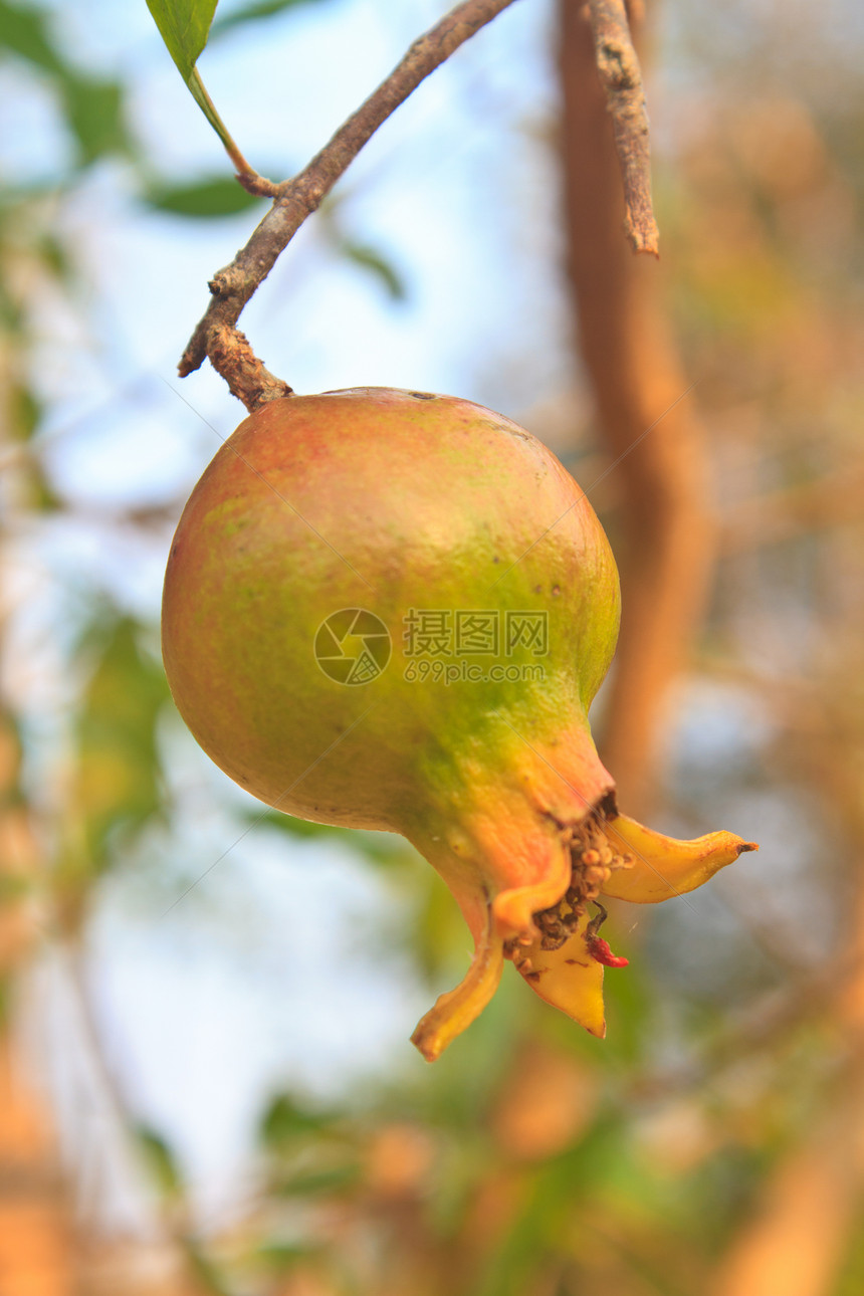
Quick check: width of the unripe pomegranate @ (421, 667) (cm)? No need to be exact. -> 6 cm
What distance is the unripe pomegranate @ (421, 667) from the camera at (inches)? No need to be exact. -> That's 9 in.
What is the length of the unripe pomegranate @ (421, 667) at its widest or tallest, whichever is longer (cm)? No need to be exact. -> around 10 cm
